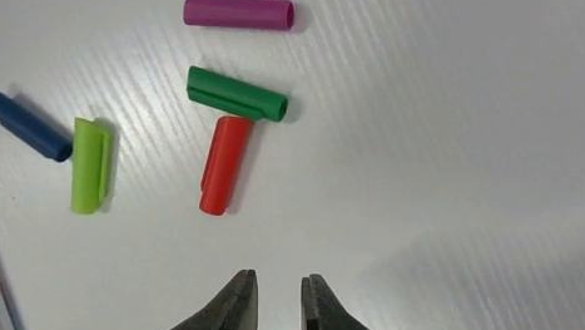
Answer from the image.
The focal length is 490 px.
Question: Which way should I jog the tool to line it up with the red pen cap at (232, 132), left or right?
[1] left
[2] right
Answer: [1] left

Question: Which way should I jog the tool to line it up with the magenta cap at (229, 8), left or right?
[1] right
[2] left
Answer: [2] left

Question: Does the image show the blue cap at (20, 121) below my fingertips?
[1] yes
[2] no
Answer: [2] no

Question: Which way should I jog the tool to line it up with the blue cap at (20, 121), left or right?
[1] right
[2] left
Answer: [2] left

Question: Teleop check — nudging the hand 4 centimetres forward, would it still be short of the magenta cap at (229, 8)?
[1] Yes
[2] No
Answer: [1] Yes

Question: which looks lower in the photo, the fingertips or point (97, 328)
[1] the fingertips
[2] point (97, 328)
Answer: [2] point (97, 328)

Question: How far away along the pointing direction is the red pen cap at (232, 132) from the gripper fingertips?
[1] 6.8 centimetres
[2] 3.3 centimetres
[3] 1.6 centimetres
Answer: [1] 6.8 centimetres

